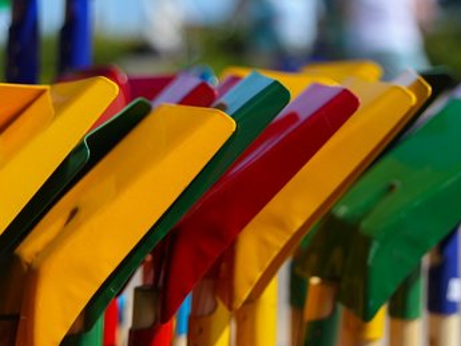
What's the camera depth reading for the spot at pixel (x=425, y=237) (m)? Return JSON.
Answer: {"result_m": 1.22}
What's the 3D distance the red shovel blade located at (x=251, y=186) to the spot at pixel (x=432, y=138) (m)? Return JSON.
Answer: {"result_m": 0.19}
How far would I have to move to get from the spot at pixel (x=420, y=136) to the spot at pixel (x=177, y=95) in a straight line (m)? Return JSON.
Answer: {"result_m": 0.18}
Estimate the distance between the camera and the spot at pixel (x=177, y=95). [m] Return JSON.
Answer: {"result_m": 1.22}
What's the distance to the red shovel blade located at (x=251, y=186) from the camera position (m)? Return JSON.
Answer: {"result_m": 1.13}
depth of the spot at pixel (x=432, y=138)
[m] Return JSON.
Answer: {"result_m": 1.26}
